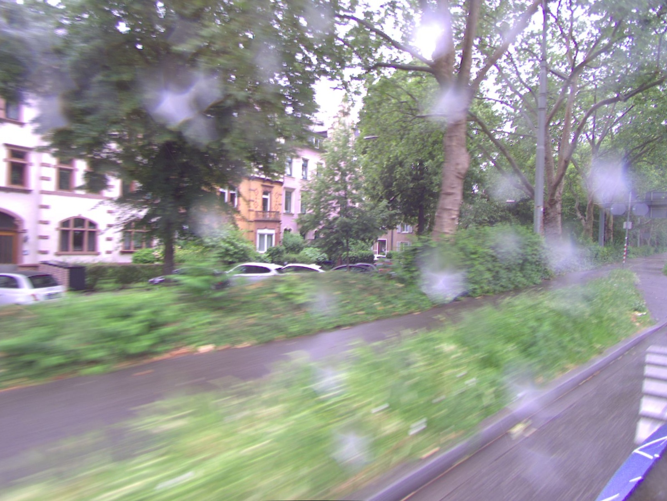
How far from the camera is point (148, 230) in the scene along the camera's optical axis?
51.8ft

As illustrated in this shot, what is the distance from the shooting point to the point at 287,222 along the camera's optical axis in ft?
133

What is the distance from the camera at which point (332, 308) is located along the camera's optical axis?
282 inches

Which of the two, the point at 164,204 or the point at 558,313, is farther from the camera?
the point at 164,204

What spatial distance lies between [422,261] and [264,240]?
2828 centimetres

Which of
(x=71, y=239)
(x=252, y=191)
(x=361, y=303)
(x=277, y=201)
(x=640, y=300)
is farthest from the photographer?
(x=277, y=201)

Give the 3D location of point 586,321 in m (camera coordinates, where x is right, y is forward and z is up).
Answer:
(3.80, 6.42, -1.03)

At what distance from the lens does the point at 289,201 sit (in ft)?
136

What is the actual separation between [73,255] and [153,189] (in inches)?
599

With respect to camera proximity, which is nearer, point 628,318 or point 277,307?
point 277,307

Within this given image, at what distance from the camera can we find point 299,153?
8405 mm

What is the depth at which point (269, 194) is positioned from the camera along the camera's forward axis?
3843 cm

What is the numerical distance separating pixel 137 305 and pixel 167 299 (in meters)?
0.77

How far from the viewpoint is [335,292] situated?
308 inches

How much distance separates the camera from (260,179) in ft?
122

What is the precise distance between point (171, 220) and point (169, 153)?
323 centimetres

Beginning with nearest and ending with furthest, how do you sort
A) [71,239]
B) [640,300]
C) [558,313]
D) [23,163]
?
[558,313]
[640,300]
[23,163]
[71,239]

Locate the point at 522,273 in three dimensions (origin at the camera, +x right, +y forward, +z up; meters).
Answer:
(6.44, 14.41, -0.76)

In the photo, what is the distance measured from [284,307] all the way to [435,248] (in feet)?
15.7

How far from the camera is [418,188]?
32.0 meters

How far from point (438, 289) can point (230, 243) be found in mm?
18353

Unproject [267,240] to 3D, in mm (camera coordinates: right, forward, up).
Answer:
(-6000, 37213, 885)

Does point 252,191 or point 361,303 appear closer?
point 361,303
